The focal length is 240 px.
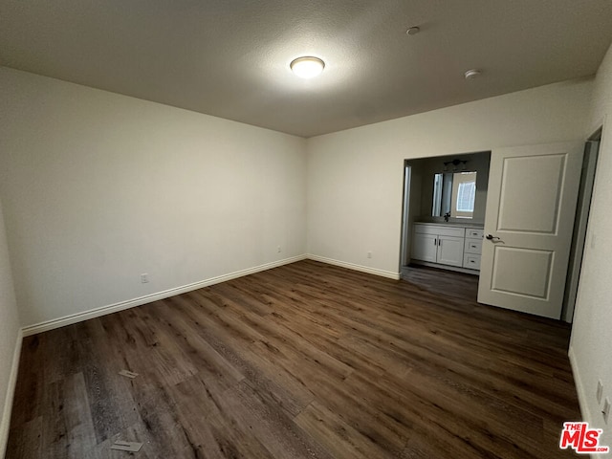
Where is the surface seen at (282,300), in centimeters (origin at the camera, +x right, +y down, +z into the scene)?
(-33, 99, 336)

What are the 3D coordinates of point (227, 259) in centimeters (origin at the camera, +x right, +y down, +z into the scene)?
(-136, 52, 415)

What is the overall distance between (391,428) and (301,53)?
9.46 ft

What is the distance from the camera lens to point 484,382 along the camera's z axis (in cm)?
188

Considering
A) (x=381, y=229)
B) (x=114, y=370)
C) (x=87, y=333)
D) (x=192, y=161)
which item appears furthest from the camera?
(x=381, y=229)

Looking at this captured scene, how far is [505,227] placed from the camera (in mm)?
2994

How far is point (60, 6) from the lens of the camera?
5.08 ft

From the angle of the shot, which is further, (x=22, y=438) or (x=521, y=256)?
(x=521, y=256)

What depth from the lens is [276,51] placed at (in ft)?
6.73

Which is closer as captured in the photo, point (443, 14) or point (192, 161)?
point (443, 14)

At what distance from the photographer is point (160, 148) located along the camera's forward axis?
3244mm

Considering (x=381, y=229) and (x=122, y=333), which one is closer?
(x=122, y=333)

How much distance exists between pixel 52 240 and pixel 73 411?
6.03 feet

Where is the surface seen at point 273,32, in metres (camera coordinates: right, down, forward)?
(-0.24, -1.48, 1.82)

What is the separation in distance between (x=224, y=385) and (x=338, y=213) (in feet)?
11.9

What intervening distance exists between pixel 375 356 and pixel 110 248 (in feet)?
10.6

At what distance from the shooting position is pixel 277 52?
2.06 metres

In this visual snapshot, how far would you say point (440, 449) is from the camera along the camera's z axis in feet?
4.50

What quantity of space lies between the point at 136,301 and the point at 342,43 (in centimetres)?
372

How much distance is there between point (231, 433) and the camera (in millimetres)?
1479

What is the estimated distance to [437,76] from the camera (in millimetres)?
2475

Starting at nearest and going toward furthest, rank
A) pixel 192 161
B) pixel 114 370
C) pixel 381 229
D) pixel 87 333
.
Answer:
pixel 114 370 < pixel 87 333 < pixel 192 161 < pixel 381 229

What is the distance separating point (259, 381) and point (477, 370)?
1797mm
